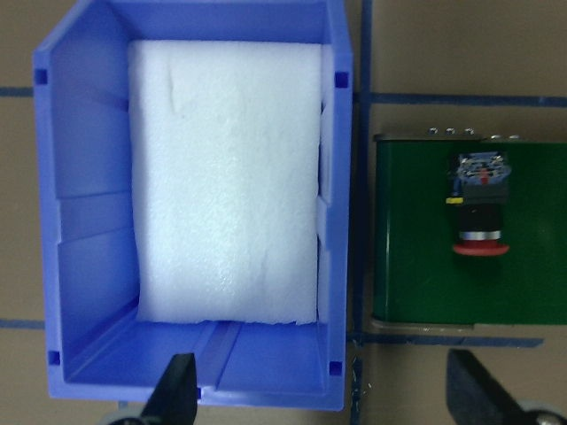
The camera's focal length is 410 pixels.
What depth does the camera see the point at [406, 80] at? Answer in a sentence.
Its depth is about 38 centimeters.
What's the camera's distance to the point at [134, 52]? Tell me briefly.
Approximately 36 centimeters.
If I'm looking through this camera, how far away is the point at [438, 141]? Tell me briefly.
About 31 centimeters from the camera.
Please report the distance between the lens and the point at [330, 103]. Answer in a sentence.
It's about 27 centimeters away.
depth of the point at [52, 187]
Answer in a sentence.
I'd say 26 centimeters.
How far away does the point at [251, 390] sit from the point where this was shot? Answer in a sentence.
It's 27 centimeters away.
For this image, determine the depth of the point at [148, 47]. Tell me briefly.
Estimated at 36 centimeters.
